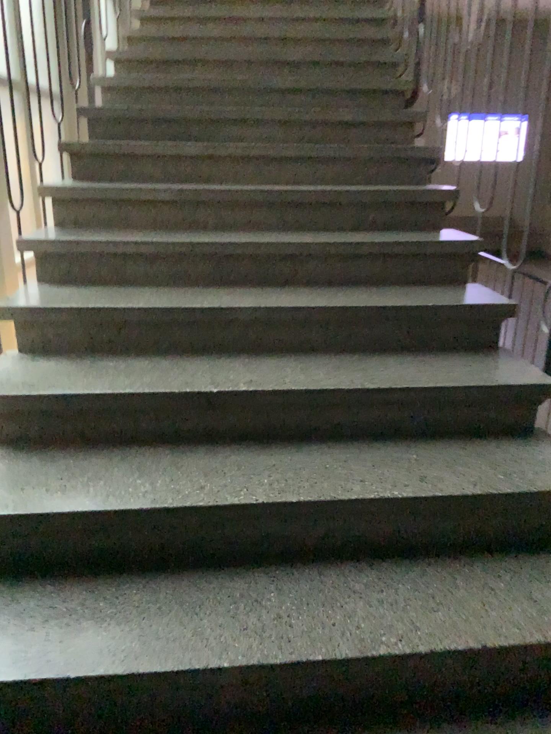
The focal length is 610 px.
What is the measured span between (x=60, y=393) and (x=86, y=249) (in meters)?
0.68

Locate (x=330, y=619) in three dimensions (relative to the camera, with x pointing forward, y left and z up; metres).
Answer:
(1.26, -0.11, -0.54)

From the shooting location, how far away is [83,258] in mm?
2125

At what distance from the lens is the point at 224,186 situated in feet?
8.16

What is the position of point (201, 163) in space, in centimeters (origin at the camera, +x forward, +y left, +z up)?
(268, 32, 86)

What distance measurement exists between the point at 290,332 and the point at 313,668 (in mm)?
1009

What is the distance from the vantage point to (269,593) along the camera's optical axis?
133 cm

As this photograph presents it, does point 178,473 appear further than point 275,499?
Yes

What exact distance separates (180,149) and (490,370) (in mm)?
1749

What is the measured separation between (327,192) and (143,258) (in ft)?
2.70

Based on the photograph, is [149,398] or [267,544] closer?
[267,544]

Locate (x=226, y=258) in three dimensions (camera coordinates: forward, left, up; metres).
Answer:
(2.15, 0.17, 0.36)

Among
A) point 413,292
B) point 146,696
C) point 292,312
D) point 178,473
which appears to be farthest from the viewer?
point 413,292

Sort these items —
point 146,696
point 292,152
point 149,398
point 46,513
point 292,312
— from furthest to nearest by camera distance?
point 292,152
point 292,312
point 149,398
point 46,513
point 146,696

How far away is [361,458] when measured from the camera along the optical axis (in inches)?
63.4

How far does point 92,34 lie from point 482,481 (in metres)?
3.22

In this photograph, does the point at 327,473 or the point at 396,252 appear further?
the point at 396,252

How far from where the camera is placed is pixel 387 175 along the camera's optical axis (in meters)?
2.64

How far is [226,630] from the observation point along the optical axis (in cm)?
122

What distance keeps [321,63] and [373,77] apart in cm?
33

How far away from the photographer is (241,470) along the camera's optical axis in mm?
1537

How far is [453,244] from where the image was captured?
2227 mm

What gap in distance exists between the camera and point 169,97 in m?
3.20
